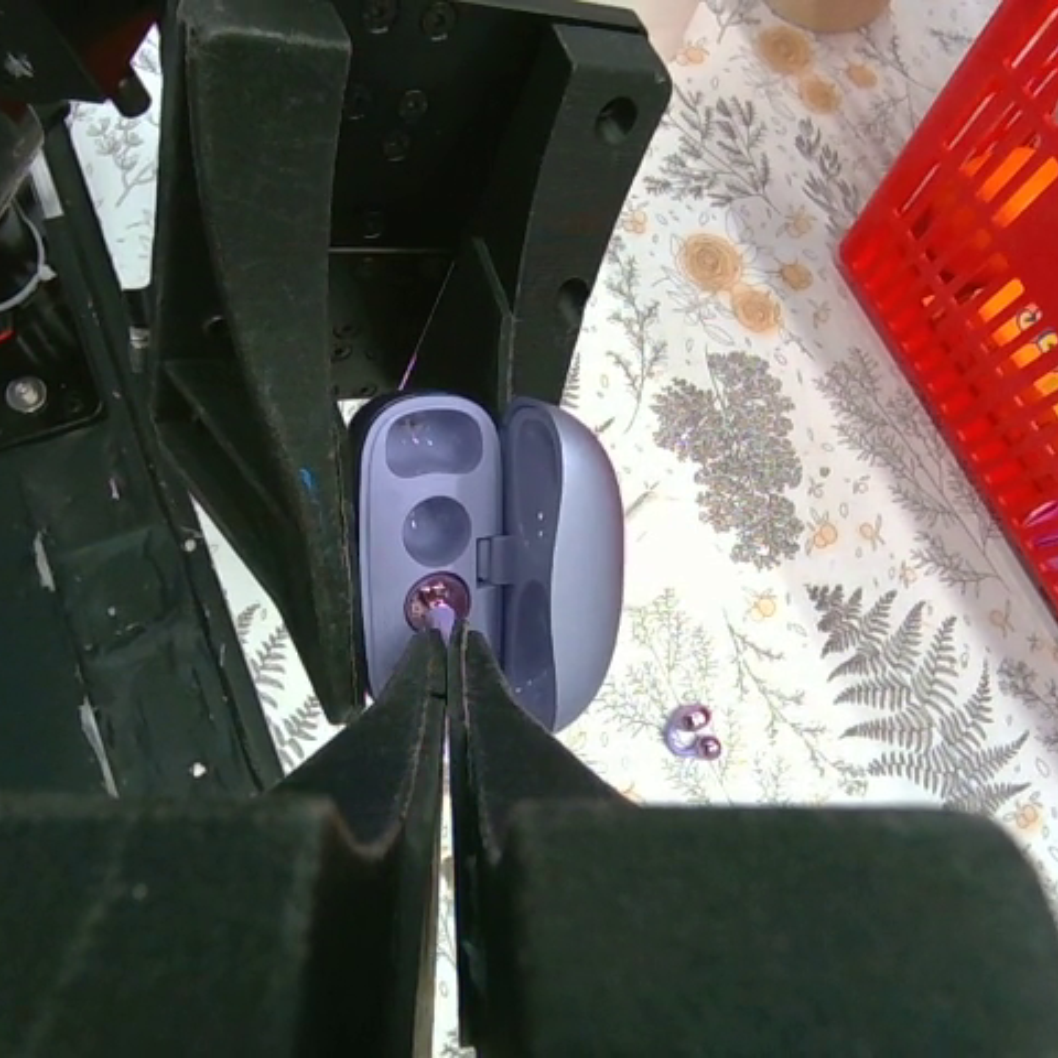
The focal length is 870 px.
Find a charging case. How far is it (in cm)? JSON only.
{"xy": [512, 508], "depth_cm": 16.1}
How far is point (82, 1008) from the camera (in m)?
0.029
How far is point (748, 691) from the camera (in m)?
0.460
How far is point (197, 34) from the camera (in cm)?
11.3
